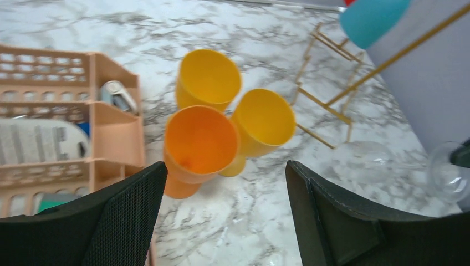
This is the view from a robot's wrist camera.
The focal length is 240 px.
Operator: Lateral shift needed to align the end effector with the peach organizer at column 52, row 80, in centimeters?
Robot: Left by 28.1 cm
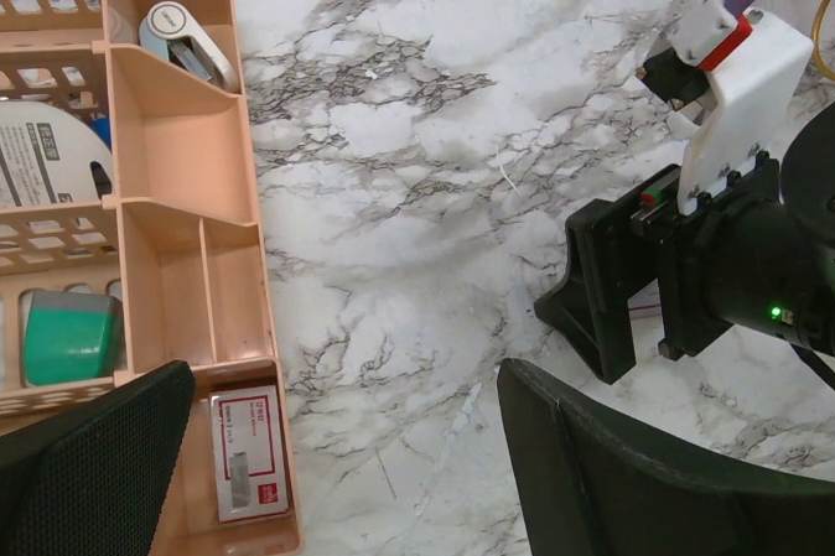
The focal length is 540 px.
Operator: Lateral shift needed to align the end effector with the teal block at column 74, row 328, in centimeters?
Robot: Left by 14.8 cm
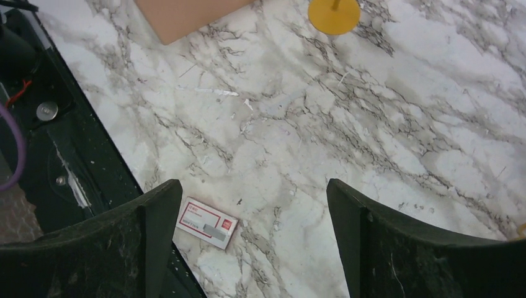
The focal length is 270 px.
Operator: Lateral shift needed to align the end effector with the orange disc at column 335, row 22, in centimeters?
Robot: Right by 10.7 cm
